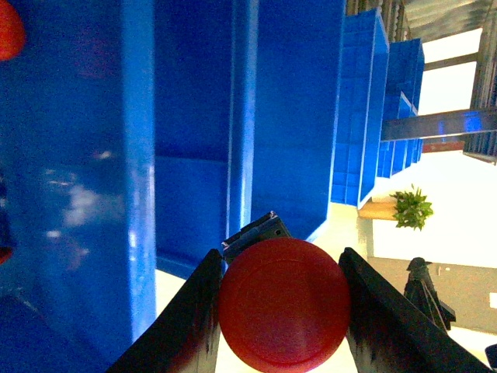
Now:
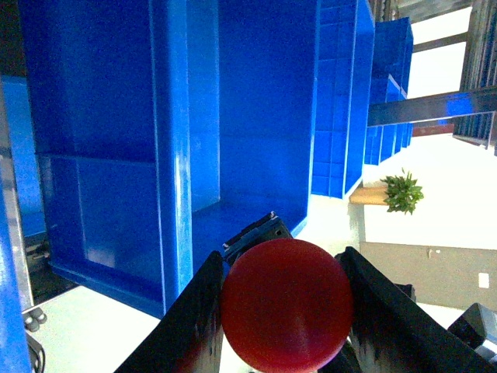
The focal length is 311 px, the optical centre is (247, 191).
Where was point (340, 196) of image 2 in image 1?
[355, 205]
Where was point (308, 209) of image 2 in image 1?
[328, 214]
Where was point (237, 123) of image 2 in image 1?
[265, 135]
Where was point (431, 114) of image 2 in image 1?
[441, 131]
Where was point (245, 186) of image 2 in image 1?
[270, 192]
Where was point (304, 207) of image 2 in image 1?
[324, 211]
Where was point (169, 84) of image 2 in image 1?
[243, 102]
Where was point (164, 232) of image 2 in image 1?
[230, 217]
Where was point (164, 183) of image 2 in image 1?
[233, 177]
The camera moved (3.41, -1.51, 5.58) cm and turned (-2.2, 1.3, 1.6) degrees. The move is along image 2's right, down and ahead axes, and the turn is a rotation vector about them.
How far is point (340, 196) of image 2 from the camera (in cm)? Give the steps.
Same point in image 1: (355, 205)
Lens distortion: small
Corrected for the turn = (355, 205) rotated by (2.2, -1.3, -1.6) degrees = (347, 190)
Disparity in x = 347 - 340 = 7 px, too small to triangulate
Depth ≈ 65.0 cm
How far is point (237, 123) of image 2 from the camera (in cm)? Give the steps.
Same point in image 1: (265, 135)
Lens distortion: small
Corrected for the turn = (265, 135) rotated by (2.2, -1.3, -1.6) degrees = (256, 122)
Disparity in x = 256 - 237 = 19 px
Pixels from centre = 256 - 247 = 9 px
Depth = (focal length × move right - pixels from centre × move ahead) / disparity = (311 × 3.41 - 9 × 5.58) / 19 = (1060.51 - 50.22) / 19 = 1010.29 / 19 = 53.2 cm
